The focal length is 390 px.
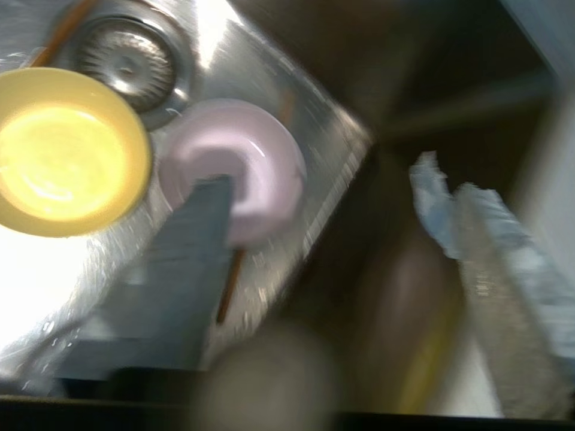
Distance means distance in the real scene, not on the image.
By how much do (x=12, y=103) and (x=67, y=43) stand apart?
0.08 meters

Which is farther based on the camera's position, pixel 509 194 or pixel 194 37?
pixel 194 37

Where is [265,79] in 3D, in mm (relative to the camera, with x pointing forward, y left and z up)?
(387, 22, 135)

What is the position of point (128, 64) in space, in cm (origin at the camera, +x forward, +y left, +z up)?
(34.1, 13.8, 13.1)

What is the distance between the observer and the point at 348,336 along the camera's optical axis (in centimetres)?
29.1

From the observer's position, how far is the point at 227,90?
37.3 centimetres

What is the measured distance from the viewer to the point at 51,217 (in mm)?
291

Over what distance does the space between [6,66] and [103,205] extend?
0.13 meters

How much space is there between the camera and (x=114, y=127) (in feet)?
0.98

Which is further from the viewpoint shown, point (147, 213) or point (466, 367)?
point (147, 213)

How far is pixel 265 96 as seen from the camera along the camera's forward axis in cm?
38.8

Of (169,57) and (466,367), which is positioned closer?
(466,367)

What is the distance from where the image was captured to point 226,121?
0.35m

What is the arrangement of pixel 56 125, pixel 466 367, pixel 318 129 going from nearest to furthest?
pixel 466 367 → pixel 56 125 → pixel 318 129

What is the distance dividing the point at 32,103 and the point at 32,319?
168 millimetres

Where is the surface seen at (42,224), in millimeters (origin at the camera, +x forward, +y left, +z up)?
(284, 176, -7)

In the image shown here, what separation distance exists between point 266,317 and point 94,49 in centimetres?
28.6

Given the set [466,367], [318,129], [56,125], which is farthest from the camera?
[318,129]

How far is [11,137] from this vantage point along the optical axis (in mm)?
279

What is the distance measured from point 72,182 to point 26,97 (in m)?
0.07

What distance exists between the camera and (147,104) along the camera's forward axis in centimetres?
34.7

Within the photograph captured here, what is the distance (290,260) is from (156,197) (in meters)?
0.14

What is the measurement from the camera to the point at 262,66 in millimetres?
385
